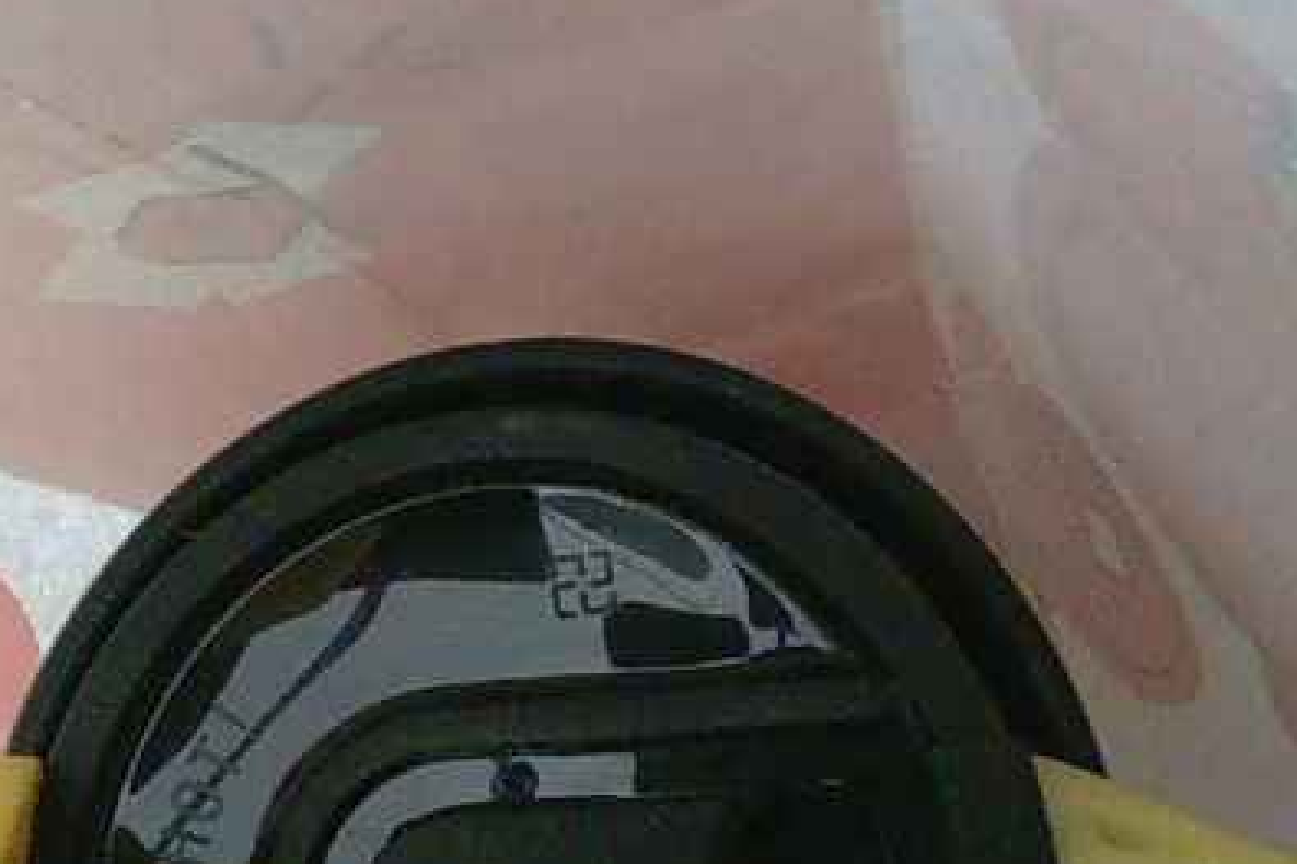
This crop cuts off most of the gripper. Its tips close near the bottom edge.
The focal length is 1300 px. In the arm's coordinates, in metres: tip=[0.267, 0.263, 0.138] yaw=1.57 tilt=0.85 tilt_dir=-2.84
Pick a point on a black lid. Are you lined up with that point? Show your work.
Black lid: at (513, 681)
Where the gripper would land if lowered vertically: (524, 846)
Error right in the image ≈ 0.001 m
Error up in the image ≈ 0.011 m
Image right, in the arm's axes = (cos(yaw), sin(yaw)) = (cos(1.57), sin(1.57)) = (0.001, 1.000)
Image up, in the arm's axes = (-sin(yaw), cos(yaw)) = (-1.000, 0.001)
Move = error right × image right + error up × image up = 0.001 × (0.001, 1.000) + 0.011 × (-1.000, 0.001) = (-0.011, 0.001) m
Target = tip + move = (0.267, 0.263) + (-0.011, 0.001) = (0.256, 0.264) m
Length of the move = √((-0.011)² + 0.001²) = 0.011 m
Lined up (within 0.02 m)? 0.011 < 0.02, so yes
